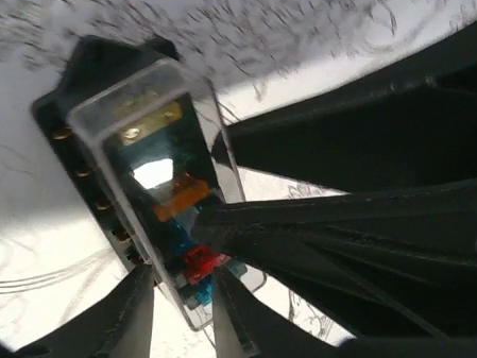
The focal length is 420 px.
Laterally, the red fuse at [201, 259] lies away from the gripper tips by one centimetre to the right.
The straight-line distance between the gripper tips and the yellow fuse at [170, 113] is six centimetres.
